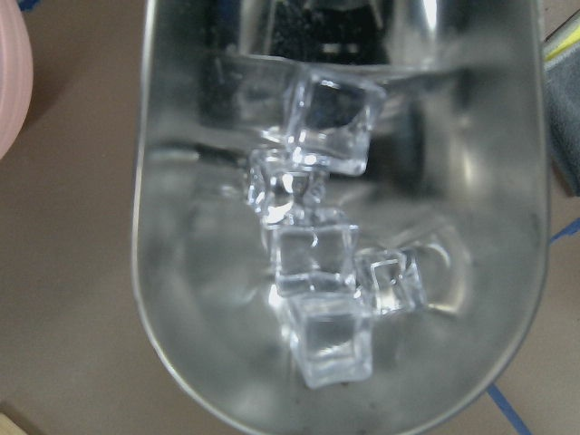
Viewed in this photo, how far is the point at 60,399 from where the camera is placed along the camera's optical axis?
1.174ft

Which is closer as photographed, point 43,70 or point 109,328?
point 43,70

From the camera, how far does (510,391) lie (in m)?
0.393

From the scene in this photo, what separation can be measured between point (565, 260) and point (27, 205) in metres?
0.450

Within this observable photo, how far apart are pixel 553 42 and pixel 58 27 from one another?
36.5cm

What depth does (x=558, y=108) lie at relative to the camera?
32.1 centimetres

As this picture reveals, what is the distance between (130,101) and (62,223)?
109 mm

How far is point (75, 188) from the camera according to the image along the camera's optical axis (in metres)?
0.320

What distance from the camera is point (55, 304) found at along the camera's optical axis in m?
0.339

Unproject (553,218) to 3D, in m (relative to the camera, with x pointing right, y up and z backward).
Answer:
(0.225, -0.002, -0.359)

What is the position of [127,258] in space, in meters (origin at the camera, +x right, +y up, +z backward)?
(-0.131, -0.034, -0.336)

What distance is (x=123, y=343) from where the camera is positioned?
1.154 feet

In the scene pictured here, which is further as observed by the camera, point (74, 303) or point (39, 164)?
point (74, 303)

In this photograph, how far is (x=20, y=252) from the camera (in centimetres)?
32.7

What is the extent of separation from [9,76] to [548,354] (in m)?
0.474

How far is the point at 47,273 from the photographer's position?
33.3cm

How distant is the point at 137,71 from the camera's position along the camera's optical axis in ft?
1.002

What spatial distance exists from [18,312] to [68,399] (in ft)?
0.286

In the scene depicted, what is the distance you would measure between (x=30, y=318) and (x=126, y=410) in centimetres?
11.3

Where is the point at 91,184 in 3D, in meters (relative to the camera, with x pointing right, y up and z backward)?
(-0.152, 0.024, -0.321)

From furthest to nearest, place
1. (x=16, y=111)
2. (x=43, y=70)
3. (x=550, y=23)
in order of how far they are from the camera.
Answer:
(x=550, y=23) > (x=43, y=70) > (x=16, y=111)

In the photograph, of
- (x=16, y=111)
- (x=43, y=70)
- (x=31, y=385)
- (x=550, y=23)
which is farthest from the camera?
(x=31, y=385)

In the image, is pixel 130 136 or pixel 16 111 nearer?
pixel 16 111
